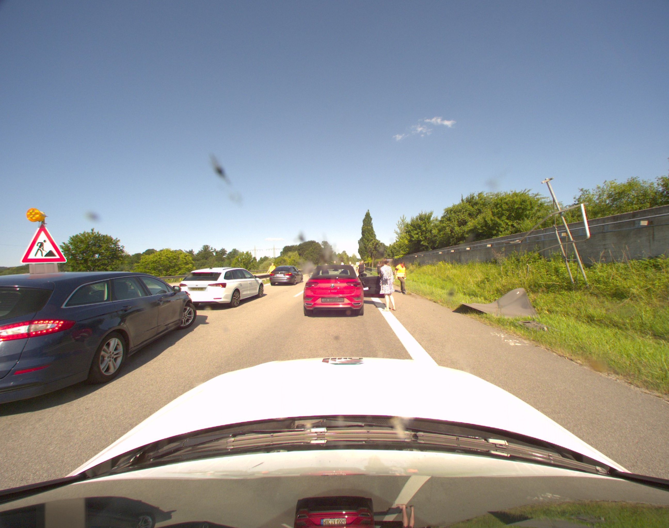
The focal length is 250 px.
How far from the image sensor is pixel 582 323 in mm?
6122

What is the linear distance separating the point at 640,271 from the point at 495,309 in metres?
3.50

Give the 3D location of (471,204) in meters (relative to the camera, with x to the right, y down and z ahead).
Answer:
(11.80, -5.13, 22.32)

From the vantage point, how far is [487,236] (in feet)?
56.5

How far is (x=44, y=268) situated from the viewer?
665 cm

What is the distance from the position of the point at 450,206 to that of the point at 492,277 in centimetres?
1215

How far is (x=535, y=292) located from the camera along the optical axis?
30.0ft

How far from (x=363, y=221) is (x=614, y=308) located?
6036 centimetres

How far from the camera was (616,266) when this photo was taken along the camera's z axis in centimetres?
704

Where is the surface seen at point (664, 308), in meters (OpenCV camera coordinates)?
(7.01, 0.97, 5.40)

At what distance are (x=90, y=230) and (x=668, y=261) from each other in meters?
45.5

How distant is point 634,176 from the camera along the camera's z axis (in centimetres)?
843

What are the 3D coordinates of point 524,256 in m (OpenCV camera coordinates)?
(8.31, -0.26, 11.24)

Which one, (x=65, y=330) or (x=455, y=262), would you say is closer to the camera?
(x=65, y=330)

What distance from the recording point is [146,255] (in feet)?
133

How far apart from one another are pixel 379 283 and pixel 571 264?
7.02m

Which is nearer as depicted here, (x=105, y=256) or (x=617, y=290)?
(x=617, y=290)

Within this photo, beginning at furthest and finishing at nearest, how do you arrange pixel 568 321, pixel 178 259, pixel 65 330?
1. pixel 178 259
2. pixel 568 321
3. pixel 65 330

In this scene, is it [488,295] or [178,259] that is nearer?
[488,295]

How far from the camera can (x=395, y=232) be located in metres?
43.8

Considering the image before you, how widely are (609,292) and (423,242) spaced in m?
23.2

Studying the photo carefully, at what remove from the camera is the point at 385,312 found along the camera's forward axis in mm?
7837

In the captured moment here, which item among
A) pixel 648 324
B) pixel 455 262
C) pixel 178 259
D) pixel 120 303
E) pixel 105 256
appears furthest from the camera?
pixel 178 259
